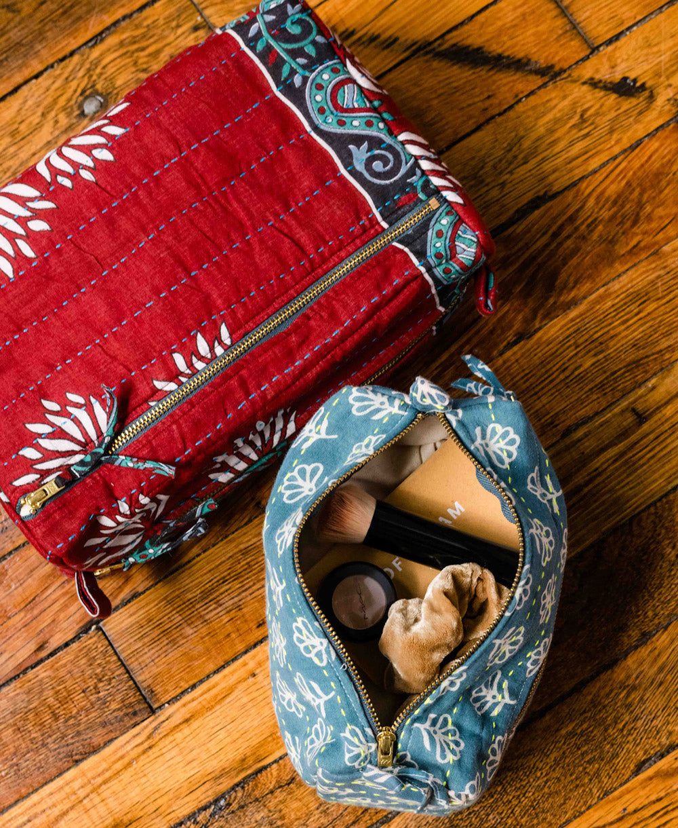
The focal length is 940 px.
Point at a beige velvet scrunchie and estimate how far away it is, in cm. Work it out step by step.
Location: (436, 624)
Endpoints: (384, 682), (489, 571)
Size in pixels = sqrt((489 - 384)**2 + (682 - 571)**2) = 153 px
Actual size ~ 7.1 cm
Depth = focal length * actual size / size in pixels = 940 * 7.1 / 153 = 43.6 cm
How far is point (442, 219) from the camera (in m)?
0.459
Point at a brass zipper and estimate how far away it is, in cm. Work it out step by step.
Location: (243, 346)
Endpoints: (28, 508), (438, 200)
Size in pixels = sqrt((438 - 28)**2 + (508 - 200)**2) = 513 px
Actual size ~ 24.8 cm
Depth = focal length * actual size / size in pixels = 940 * 24.8 / 513 = 45.4 cm
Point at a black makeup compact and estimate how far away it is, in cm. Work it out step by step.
Location: (356, 599)
Endpoints: (353, 563), (361, 640)
Size in pixels = sqrt((361 - 353)**2 + (640 - 563)**2) = 77 px
Actual size ~ 3.8 cm
Depth = focal length * actual size / size in pixels = 940 * 3.8 / 77 = 46.4 cm
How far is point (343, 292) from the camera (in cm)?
45.5
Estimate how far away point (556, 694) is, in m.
0.517
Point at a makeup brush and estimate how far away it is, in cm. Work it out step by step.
Location: (407, 535)
Endpoints: (321, 508), (515, 567)
Size in pixels = sqrt((515 - 321)**2 + (567 - 508)**2) = 203 px
Actual size ~ 9.9 cm
Depth = focal length * actual size / size in pixels = 940 * 9.9 / 203 = 45.8 cm
